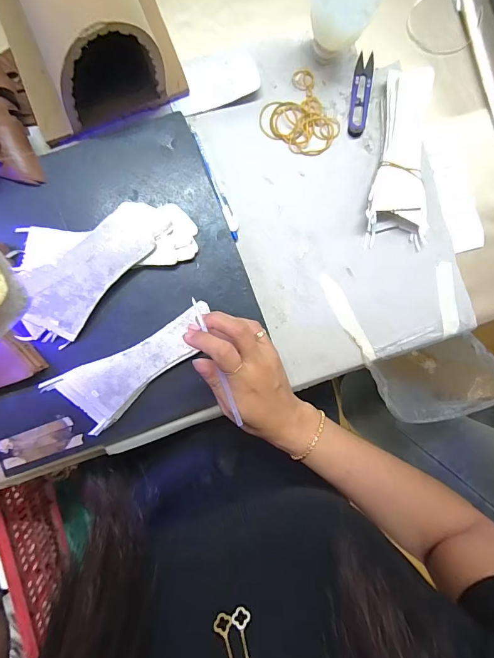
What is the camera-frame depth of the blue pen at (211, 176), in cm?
40.7
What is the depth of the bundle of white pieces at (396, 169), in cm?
41.1
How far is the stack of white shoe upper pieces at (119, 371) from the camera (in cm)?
37.2
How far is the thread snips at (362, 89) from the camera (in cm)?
42.4
